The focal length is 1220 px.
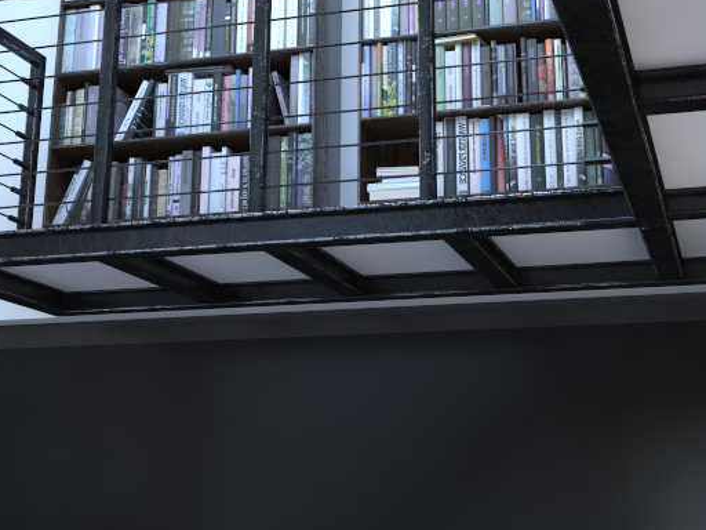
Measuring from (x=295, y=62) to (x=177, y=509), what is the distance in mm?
1658

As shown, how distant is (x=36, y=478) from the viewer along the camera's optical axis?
15.4ft

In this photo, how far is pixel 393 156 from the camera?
14.3ft

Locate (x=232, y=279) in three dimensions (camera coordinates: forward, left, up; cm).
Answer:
(433, 42, -5)

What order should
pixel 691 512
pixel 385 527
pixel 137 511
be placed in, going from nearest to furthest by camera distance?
pixel 691 512 < pixel 385 527 < pixel 137 511

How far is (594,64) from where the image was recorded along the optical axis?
6.71ft

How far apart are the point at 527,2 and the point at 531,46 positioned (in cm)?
15

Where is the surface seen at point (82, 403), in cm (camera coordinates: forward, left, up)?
(469, 102, -52)

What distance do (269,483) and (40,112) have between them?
5.20 ft

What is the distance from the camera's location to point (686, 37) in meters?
2.13

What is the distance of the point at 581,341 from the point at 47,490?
2056mm

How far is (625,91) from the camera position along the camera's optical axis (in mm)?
2180

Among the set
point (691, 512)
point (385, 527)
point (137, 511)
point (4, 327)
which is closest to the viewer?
point (691, 512)

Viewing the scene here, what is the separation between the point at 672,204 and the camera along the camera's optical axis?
3.13 meters

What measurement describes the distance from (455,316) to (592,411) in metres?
0.57

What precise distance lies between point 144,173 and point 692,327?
197 cm

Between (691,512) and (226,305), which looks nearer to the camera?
(691,512)

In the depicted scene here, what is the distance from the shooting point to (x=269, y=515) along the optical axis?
4385 mm

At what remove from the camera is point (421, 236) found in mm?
3318

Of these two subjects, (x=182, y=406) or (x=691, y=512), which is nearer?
(x=691, y=512)

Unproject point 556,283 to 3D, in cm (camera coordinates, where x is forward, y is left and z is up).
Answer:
(406, -67, -6)

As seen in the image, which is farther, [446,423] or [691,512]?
[446,423]

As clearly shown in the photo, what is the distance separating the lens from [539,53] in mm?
4024
